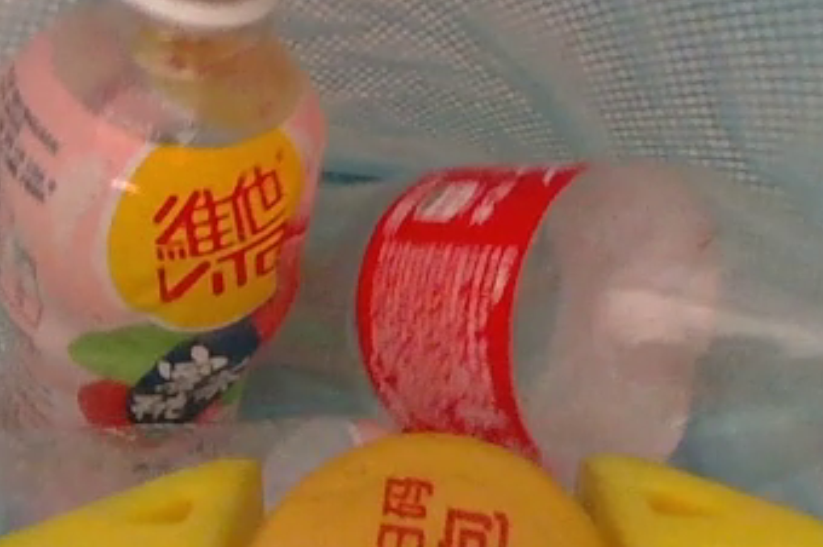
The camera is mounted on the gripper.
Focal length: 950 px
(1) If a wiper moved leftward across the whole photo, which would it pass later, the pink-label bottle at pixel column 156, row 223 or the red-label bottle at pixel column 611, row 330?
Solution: the pink-label bottle
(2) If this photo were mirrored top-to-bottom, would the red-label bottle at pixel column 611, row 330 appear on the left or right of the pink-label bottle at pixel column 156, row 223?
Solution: right
